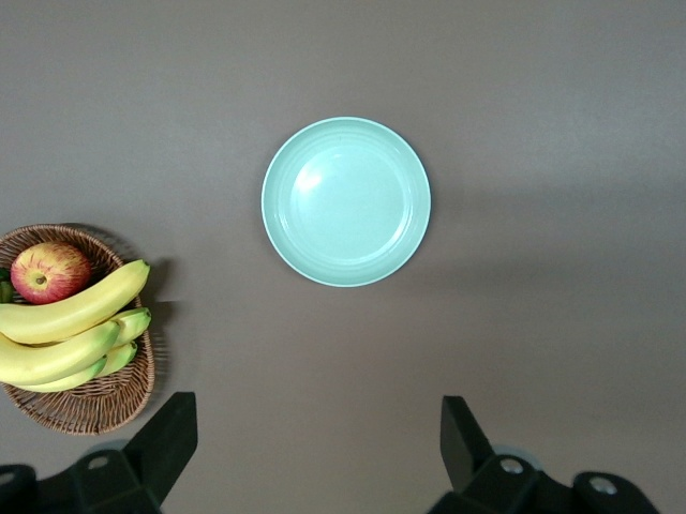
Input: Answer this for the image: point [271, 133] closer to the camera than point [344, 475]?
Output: Yep.
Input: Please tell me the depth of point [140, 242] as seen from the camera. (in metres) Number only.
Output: 0.523
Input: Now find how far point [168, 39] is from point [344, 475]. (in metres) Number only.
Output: 0.608
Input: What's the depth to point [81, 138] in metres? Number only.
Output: 0.498
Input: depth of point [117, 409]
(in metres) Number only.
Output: 0.548
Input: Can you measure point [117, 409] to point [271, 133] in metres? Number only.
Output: 0.415
